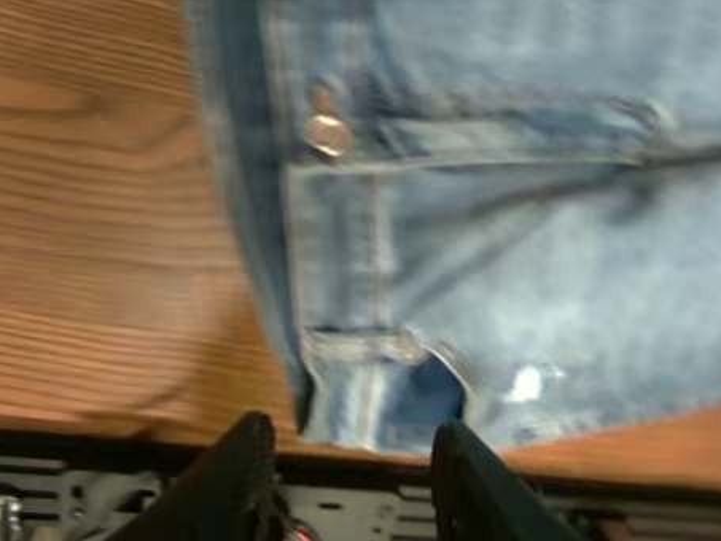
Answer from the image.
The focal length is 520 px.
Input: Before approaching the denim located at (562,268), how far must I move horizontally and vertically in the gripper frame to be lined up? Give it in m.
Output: Aligning the claw with the denim located at (562,268) in gripper coordinates takes 0.110 metres right and 0.055 metres down.
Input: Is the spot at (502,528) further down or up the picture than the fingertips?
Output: The spot at (502,528) is further down in the picture.
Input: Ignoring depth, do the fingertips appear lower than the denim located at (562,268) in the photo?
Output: Yes.
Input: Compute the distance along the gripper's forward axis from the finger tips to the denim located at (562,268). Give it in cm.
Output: Ignoring sideways offset, the denim located at (562,268) is ahead of the fingertips along the gripper's pointing direction by 17.5 centimetres.
